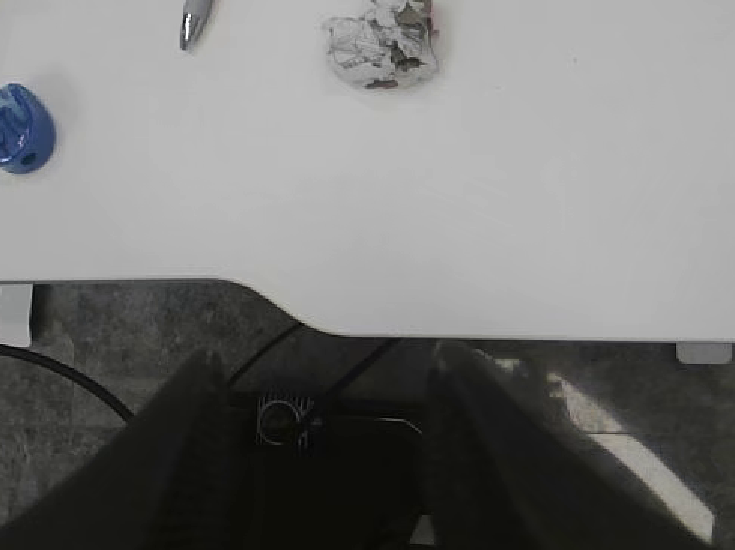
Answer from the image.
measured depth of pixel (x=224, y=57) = 339 mm
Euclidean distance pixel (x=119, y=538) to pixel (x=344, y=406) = 968 mm
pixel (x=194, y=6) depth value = 336 mm
